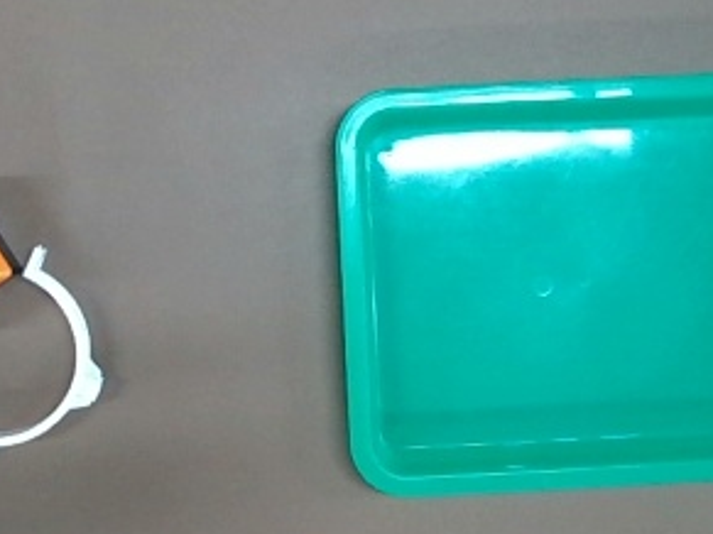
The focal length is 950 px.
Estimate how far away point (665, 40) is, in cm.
63.5
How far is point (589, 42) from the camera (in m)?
0.635
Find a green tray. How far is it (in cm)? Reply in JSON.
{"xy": [589, 273], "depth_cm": 63.8}
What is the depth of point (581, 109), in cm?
62.2
